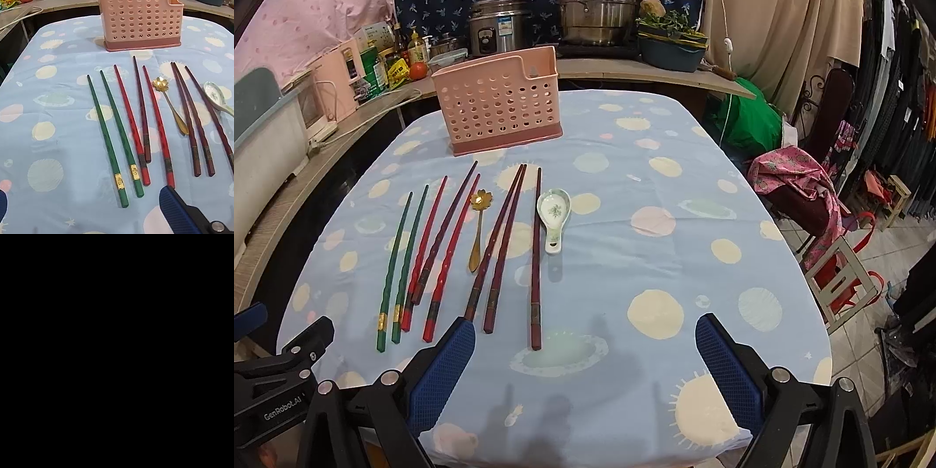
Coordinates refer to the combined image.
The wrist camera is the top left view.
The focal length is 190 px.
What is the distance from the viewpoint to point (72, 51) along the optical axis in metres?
0.410

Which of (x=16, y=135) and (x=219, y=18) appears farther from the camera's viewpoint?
(x=219, y=18)

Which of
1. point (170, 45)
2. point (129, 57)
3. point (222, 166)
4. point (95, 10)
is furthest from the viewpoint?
point (95, 10)

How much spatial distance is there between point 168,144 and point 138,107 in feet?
0.251

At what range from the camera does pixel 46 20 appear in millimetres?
694

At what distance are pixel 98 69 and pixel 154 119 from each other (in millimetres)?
155

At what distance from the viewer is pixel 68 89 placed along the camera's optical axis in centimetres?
31.8

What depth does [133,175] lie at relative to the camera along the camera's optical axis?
209 mm

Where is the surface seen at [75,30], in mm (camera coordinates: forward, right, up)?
(508, -113, 263)

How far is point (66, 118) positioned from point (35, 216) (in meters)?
0.148

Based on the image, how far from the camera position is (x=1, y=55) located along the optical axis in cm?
60.8

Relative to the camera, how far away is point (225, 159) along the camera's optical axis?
222mm

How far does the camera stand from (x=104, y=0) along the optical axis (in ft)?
1.040

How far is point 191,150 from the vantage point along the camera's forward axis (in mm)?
233

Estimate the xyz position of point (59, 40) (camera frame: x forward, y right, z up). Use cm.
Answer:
(46.5, -14.8, 21.4)

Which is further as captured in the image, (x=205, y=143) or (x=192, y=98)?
(x=192, y=98)

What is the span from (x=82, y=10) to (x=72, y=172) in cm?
66.0
